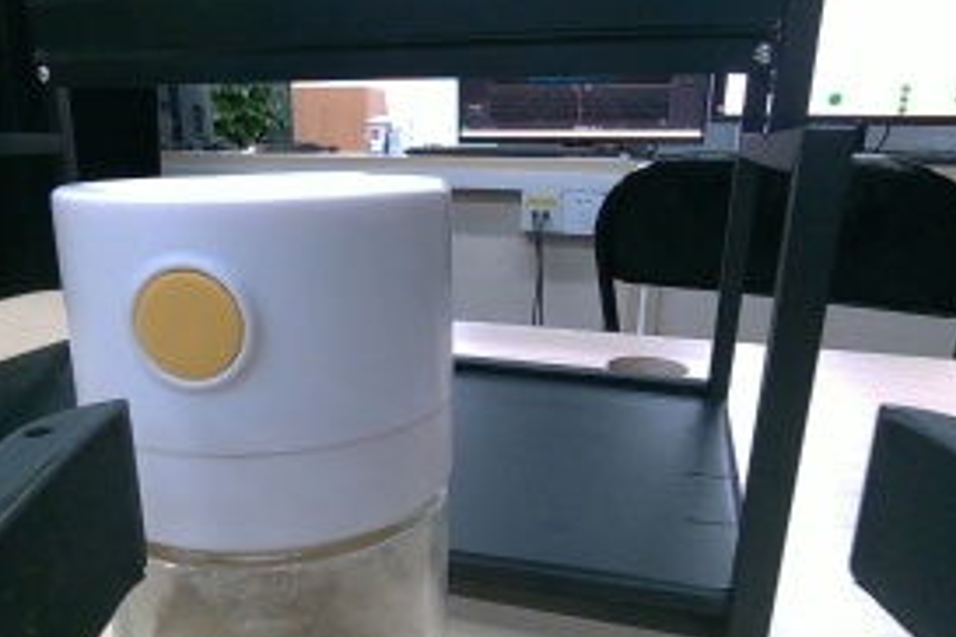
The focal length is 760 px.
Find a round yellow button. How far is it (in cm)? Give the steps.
Pixel: (187, 327)
Edges: (189, 271), (189, 379)
Size in the image = 379 − 271 = 108 px
Physical size ≈ 1.3 cm
Distance from the camera = focal length × physical size / size in the image = 760 × 1.3 / 108 = 9.1 cm
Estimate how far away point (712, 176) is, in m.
0.906
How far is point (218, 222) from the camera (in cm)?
8.6
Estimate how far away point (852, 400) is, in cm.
44.4
